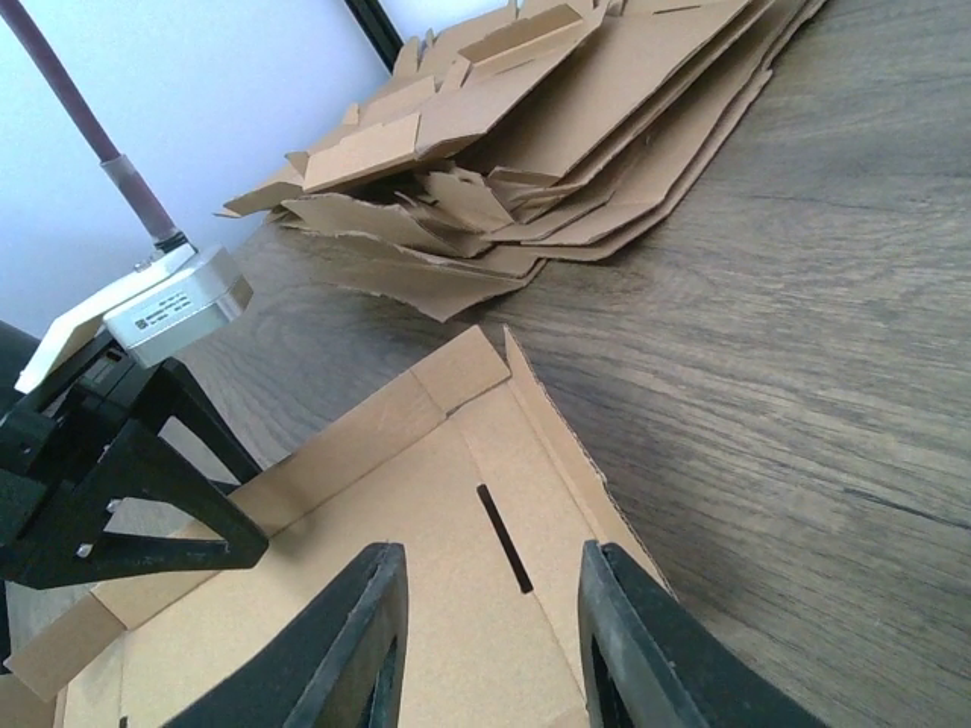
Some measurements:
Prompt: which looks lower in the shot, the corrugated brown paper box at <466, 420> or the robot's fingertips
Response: the robot's fingertips

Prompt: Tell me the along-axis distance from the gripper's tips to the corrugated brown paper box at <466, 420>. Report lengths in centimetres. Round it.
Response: 18

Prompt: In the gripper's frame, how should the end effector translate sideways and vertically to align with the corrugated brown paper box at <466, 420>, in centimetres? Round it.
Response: 1 left and 7 down

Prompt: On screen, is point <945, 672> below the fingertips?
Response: yes

